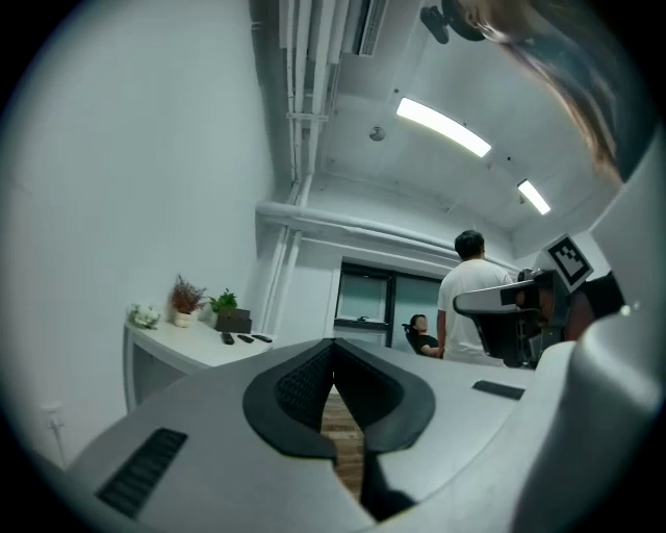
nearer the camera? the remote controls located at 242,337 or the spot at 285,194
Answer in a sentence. Between the remote controls located at 242,337 and the spot at 285,194, the one closer to the camera is the remote controls located at 242,337.
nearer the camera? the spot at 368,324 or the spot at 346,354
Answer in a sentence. Between the spot at 368,324 and the spot at 346,354, the one closer to the camera is the spot at 346,354.
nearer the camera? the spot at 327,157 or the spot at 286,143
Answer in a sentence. Between the spot at 327,157 and the spot at 286,143, the one closer to the camera is the spot at 286,143.
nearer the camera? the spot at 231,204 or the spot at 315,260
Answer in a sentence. Between the spot at 231,204 and the spot at 315,260, the one closer to the camera is the spot at 231,204.
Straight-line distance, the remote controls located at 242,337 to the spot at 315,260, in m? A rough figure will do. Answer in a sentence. Measured in 3D, the distance from the remote controls located at 242,337 to the spot at 315,260 is 1.4 m.
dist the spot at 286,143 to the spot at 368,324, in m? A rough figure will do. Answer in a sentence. Measured in 3D, the distance from the spot at 286,143 to the spot at 368,324 is 2.8 m.
